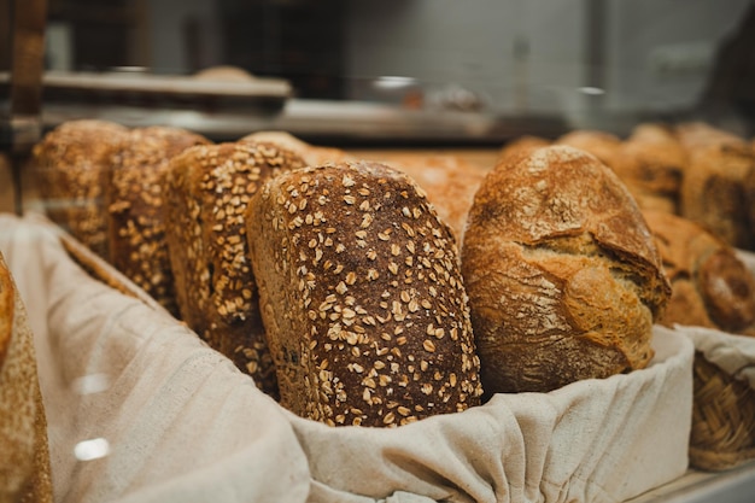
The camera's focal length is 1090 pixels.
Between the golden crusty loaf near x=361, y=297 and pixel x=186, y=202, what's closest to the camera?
The golden crusty loaf near x=361, y=297.
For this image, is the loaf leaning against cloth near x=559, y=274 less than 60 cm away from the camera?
Nope.
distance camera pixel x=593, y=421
Roughly 79.9 cm.
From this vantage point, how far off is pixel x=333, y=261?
Roughly 77.7 cm.
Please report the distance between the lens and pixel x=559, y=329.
Roughly 81.7 cm.
